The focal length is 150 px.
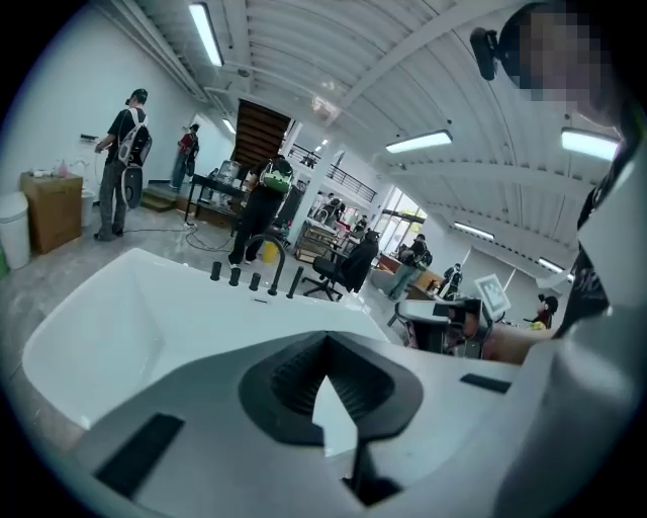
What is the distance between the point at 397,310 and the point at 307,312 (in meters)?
0.601

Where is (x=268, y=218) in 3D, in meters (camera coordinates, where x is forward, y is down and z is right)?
(1.540, -0.407, -0.596)

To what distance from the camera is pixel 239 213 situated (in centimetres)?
238.5

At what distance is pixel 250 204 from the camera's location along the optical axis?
1437 millimetres

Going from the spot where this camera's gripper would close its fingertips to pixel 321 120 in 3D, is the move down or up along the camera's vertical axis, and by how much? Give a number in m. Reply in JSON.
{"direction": "up", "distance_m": 2.474}

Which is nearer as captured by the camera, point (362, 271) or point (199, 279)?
point (199, 279)

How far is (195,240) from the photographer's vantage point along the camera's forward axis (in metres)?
1.644

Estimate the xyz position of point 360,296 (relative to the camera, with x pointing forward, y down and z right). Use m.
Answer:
(2.445, 0.670, 0.589)

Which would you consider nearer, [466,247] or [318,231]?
[318,231]

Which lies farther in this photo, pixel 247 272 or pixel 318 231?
pixel 318 231

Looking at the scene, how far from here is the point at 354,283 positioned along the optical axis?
1.616 metres

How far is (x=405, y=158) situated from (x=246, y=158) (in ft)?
12.391

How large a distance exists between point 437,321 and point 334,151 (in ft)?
10.409

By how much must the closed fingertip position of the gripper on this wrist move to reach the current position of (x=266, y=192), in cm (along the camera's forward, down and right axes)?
(130.4, -69.2, -59.1)

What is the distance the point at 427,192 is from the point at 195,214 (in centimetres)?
491.9

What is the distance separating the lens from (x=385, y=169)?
2901mm

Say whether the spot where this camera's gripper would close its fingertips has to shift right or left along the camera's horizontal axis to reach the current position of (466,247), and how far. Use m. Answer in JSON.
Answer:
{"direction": "right", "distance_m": 4.284}

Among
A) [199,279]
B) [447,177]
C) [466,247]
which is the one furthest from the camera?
[466,247]

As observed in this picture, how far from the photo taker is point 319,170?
2661 millimetres

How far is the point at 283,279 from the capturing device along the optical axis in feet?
6.221

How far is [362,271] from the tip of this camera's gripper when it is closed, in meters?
1.525

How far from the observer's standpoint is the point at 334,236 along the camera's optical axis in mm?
2845

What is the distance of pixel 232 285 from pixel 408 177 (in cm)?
382.5

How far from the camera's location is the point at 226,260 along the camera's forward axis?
1642mm

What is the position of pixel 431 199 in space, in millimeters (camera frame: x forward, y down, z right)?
(3363, -1467, 2751)

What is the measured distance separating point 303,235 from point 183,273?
2279 millimetres

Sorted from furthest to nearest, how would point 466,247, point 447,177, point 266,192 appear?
point 466,247 → point 447,177 → point 266,192
